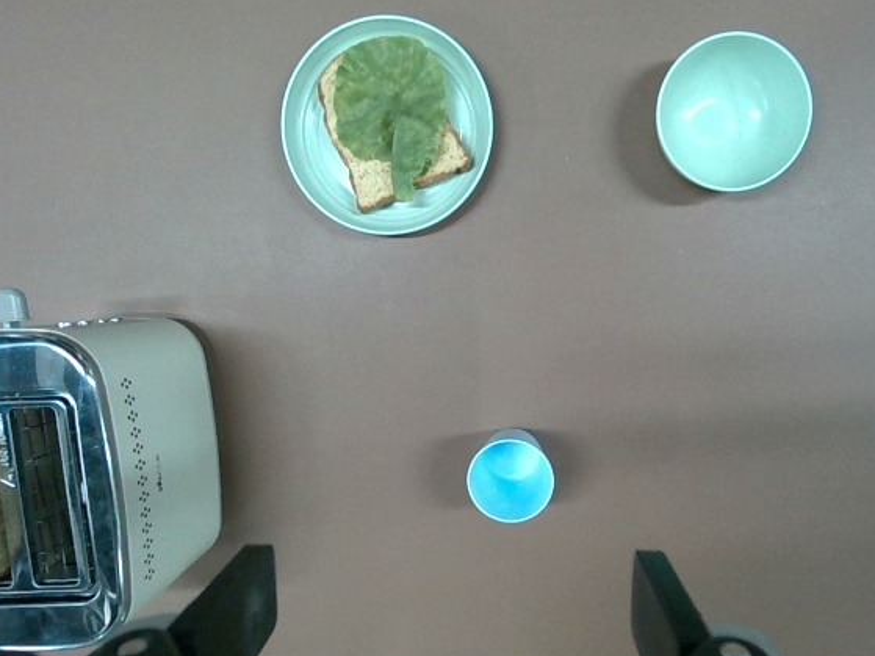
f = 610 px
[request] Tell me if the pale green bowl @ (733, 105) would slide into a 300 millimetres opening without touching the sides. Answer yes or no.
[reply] Yes.
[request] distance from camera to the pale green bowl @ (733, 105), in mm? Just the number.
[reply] 560
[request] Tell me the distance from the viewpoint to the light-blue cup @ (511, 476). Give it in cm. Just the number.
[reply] 60.2
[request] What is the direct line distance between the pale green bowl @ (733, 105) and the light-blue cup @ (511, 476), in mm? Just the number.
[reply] 410
